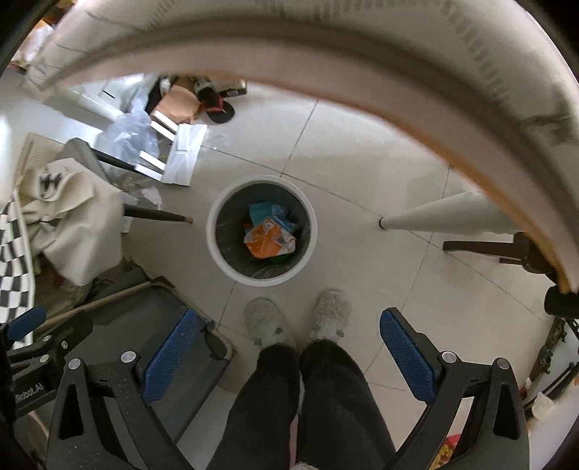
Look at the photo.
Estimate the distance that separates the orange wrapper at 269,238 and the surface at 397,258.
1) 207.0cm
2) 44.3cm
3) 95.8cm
2) 44.3cm
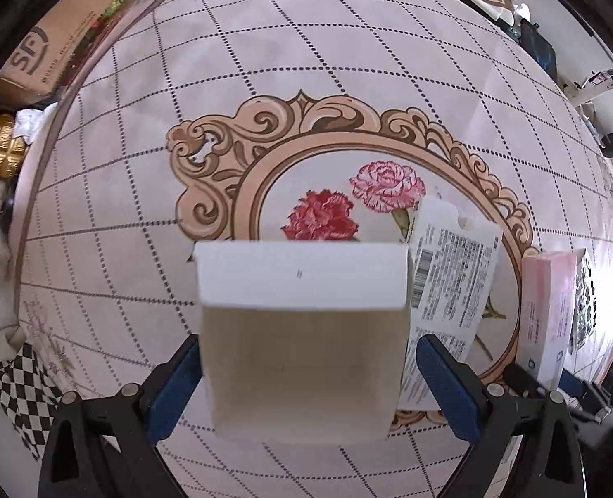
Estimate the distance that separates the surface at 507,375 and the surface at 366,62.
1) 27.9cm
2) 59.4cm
1) 27.9cm
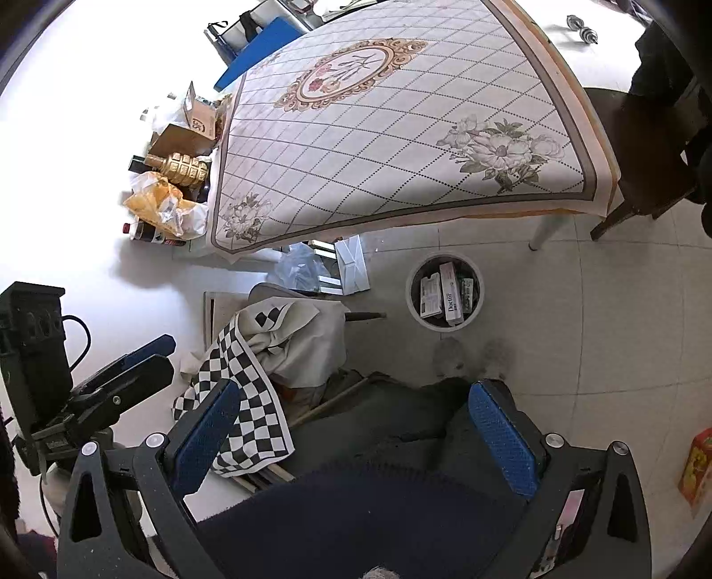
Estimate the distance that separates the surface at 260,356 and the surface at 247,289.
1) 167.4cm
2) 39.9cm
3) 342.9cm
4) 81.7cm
2) 39.9cm
